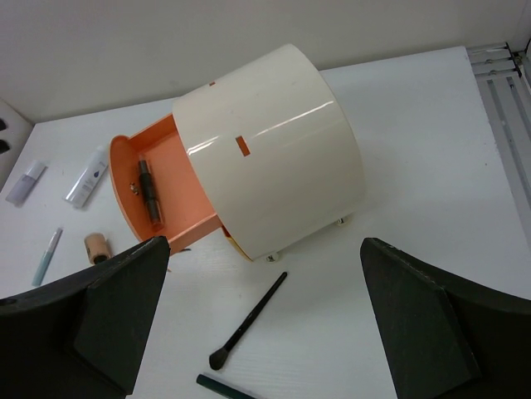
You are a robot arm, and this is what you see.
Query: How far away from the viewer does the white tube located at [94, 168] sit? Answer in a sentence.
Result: It's about 71.8 centimetres away.
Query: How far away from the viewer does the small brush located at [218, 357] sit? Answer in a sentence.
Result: It's about 46.5 centimetres away.
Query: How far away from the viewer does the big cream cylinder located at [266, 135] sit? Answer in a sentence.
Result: It's about 33.5 centimetres away.
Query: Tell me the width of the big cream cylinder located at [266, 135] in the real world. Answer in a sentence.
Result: It measures about 16.1 centimetres.
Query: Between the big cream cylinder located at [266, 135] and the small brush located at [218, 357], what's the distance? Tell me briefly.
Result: 32.7 centimetres
